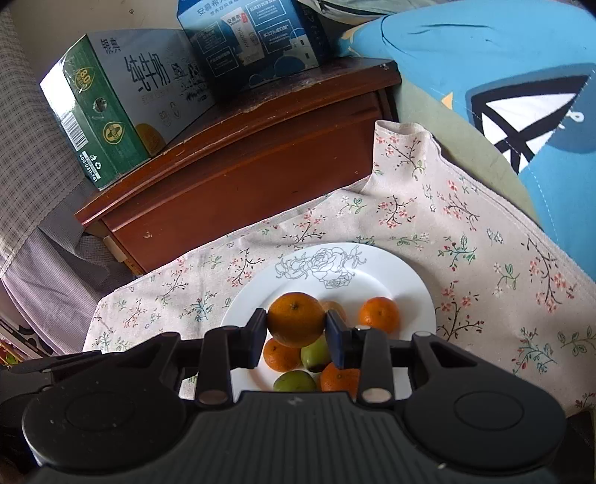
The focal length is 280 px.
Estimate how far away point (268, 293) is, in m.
0.29
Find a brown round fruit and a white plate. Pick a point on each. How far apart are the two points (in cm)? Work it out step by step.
Brown round fruit: pixel (294, 316), depth ≈ 13.2 cm
White plate: pixel (346, 273), depth ≈ 27.8 cm
Gap in the image plane ≈ 5.4 cm
Depth gap = 27.8 - 13.2 = 14.6 cm
Straight-line distance = √(gap in the image plane² + depth gap²) = √(5.4² + 14.6²) = 15.6 cm
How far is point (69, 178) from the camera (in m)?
0.50
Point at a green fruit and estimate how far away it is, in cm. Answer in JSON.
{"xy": [297, 380], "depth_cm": 18.8}
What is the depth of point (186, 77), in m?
0.41
